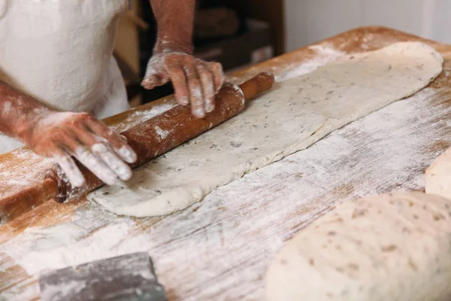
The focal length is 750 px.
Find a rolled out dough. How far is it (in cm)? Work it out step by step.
Position in the image: (275, 126)
Edge pixels: (107, 208), (434, 51)
Span in the image = √((434 - 107)² + (208 - 51)²) = 363 px
True span ≈ 66.1 cm
Distance = focal length × true span / span in the image = 750 × 66.1 / 363 = 136.6 cm
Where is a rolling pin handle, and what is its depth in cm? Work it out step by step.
Position in the image: (257, 85)
Edge pixels: (243, 93), (273, 76)
Span in the image = √((273 - 243)² + (93 - 76)²) = 34 px
True span ≈ 6.8 cm
Distance = focal length × true span / span in the image = 750 × 6.8 / 34 = 150.0 cm
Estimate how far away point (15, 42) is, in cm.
132.0
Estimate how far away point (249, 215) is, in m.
1.176
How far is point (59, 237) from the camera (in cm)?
115.6
